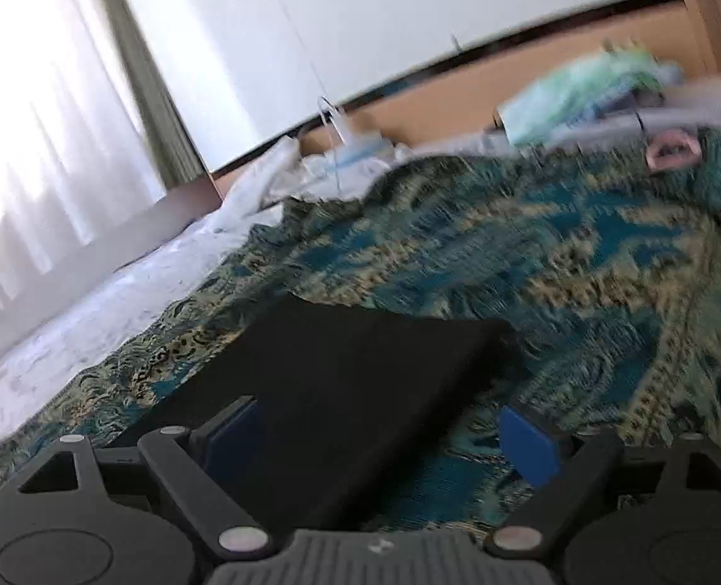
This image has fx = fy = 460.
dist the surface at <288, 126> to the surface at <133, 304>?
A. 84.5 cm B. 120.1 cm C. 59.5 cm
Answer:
C.
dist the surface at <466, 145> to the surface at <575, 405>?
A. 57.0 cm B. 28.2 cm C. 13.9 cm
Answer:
A.
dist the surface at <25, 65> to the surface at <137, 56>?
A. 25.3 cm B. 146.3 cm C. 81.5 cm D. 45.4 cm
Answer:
D.
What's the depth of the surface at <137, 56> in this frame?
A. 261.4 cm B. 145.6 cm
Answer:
B.
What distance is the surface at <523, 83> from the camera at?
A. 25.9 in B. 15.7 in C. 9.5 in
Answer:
A.
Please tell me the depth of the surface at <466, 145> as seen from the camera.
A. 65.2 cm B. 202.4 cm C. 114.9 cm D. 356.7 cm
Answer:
A.
